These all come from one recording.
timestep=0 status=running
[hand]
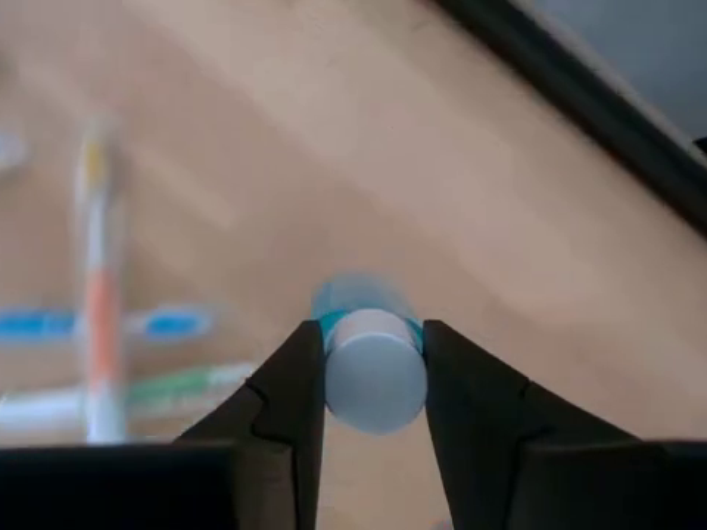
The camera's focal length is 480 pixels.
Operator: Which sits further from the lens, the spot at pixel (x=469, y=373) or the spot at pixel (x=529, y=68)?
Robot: spot at pixel (x=529, y=68)
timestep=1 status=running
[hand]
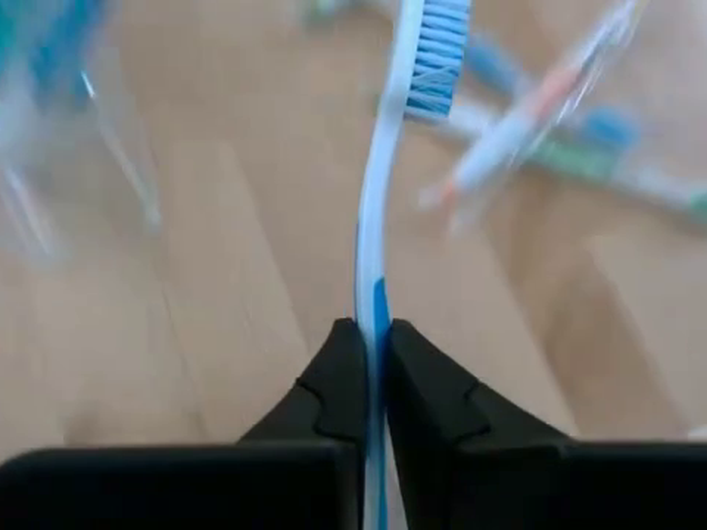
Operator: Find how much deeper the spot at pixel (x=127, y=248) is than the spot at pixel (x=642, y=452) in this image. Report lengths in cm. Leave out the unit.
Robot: 15.4
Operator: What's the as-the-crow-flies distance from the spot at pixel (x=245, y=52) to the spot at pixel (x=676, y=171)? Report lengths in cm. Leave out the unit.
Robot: 22.3
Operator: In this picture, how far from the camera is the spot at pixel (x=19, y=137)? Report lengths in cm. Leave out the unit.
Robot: 19.6
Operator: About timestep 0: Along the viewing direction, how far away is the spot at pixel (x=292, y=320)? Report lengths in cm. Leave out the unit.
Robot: 24.5
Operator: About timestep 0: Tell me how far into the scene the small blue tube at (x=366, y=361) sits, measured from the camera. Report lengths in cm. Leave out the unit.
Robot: 9.6
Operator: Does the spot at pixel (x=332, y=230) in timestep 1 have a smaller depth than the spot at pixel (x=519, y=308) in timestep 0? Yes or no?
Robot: yes
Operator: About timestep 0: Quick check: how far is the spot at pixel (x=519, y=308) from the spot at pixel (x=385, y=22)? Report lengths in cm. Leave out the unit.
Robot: 16.7
